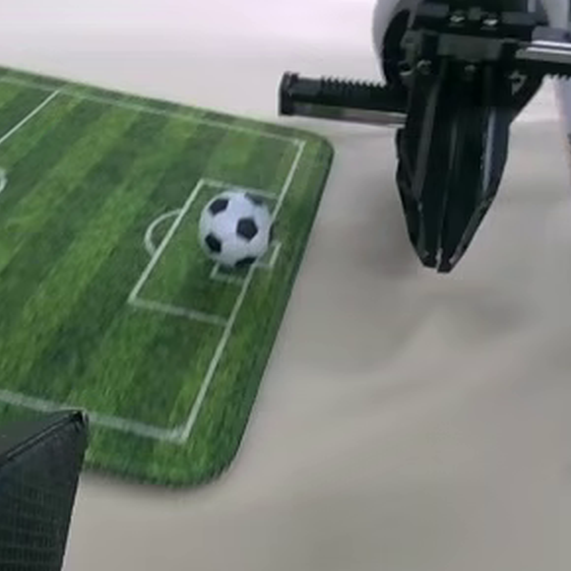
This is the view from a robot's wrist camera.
**Checking: how far is the soccer ball from my camera right now? A rough figure will do.**
The camera is 9in from the soccer ball.

**Could a parallel gripper set to 0.36in close around the soccer ball? Write 1 for yes and 0 for no.**
0

